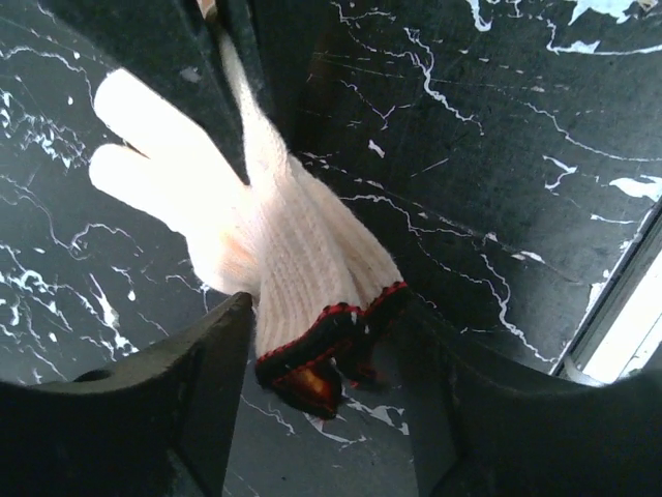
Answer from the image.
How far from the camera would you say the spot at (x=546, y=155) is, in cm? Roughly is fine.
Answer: 13 cm.
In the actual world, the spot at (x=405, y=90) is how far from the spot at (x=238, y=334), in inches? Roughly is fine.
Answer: 4 in
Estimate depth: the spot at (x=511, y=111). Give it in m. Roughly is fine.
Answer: I'd estimate 0.14 m.
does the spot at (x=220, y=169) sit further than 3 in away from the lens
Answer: yes
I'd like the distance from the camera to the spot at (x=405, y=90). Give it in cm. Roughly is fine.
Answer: 15 cm from the camera.
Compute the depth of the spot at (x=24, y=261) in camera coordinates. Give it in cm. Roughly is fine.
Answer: Approximately 28 cm.
